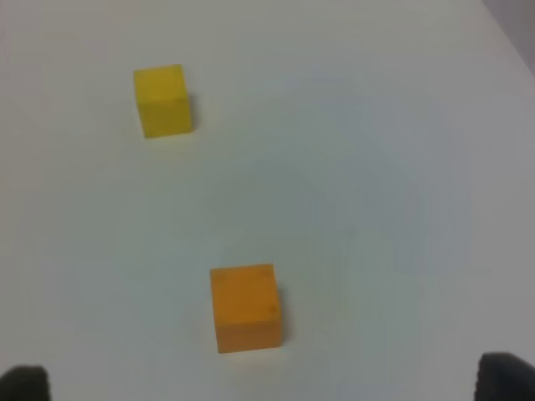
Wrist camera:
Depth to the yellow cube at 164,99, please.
Its depth is about 46.9 centimetres.
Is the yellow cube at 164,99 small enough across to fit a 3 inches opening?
Yep.
